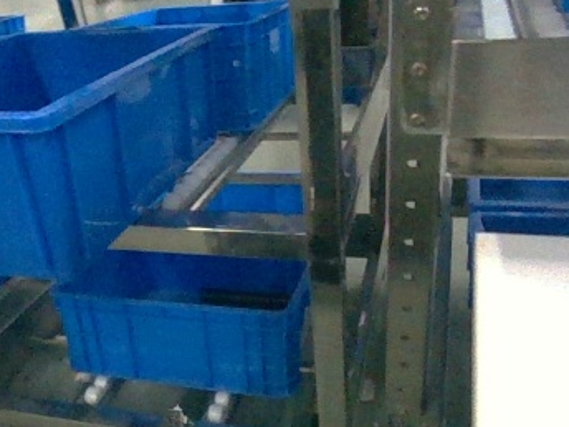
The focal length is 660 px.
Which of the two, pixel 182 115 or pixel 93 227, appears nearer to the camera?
pixel 93 227

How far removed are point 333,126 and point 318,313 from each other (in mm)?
246

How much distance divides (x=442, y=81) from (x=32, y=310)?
970 millimetres

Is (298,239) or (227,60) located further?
(227,60)

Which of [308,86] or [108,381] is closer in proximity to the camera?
[308,86]

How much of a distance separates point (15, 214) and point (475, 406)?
0.435m

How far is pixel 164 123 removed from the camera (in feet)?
2.681

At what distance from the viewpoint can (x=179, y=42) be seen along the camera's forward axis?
83.2 centimetres

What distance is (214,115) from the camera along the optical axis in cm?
99.5

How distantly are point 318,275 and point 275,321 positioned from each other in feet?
0.862

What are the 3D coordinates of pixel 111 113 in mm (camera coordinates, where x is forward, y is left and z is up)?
(669, 175, 101)

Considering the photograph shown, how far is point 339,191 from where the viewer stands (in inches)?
27.48

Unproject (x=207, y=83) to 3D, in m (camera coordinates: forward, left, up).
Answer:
(0.958, 0.111, 0.184)

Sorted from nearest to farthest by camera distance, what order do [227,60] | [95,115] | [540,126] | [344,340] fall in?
[540,126] < [95,115] < [344,340] < [227,60]

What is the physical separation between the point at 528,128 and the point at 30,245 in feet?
1.463

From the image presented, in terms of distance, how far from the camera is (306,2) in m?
0.598

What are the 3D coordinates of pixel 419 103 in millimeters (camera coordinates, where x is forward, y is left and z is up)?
(658, -127, 104)

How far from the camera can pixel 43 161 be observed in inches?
22.67

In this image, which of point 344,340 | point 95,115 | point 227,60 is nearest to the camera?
point 95,115

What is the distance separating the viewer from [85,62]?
101.9cm

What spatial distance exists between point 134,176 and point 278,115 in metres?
0.498

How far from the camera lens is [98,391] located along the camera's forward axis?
1098 mm

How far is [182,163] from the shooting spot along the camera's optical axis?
88.7 cm
